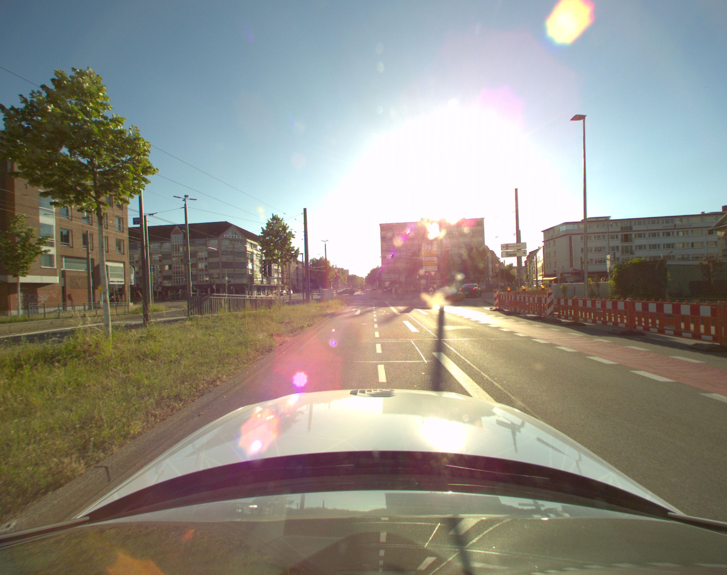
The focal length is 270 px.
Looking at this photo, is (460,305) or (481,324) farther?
(460,305)

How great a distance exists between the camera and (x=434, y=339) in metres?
7.83

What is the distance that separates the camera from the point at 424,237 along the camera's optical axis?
77.4 metres

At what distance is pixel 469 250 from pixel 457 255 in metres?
5.87

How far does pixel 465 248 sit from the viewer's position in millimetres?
76098

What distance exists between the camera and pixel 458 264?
69.1 meters

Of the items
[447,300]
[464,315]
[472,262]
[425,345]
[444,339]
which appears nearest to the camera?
[425,345]

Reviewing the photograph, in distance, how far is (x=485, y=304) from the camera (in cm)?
2176

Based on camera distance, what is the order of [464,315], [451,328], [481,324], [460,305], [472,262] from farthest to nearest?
[472,262] > [460,305] > [464,315] > [481,324] > [451,328]

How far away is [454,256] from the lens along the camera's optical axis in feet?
251

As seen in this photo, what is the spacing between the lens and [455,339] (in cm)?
767

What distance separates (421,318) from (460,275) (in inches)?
2658

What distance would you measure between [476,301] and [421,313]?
528 inches

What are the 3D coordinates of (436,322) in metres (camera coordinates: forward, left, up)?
(11.63, -2.92, -1.54)

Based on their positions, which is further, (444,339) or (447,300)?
(447,300)

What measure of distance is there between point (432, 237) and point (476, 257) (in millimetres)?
13991

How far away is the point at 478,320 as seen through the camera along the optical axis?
39.9ft

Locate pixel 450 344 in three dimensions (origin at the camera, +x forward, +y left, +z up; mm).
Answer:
(7140, -2153, -1502)

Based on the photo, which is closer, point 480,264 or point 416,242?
point 480,264

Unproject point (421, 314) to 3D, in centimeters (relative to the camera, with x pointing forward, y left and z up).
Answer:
(1478, -289, -154)

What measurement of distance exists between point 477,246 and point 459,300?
151ft

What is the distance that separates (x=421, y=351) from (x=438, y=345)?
0.88 meters

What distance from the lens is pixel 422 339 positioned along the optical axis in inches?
305
